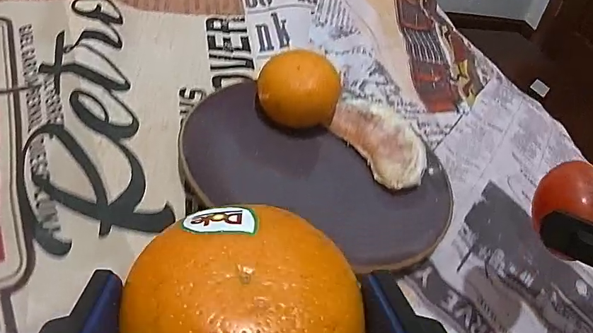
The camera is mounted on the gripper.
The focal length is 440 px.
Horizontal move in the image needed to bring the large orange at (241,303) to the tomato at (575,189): right.
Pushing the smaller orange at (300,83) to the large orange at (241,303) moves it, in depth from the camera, closer
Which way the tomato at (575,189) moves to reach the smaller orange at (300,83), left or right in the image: left.
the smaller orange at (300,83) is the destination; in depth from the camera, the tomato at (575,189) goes farther
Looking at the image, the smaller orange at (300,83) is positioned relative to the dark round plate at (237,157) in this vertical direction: up.
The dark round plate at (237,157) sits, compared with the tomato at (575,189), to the left in the photo.
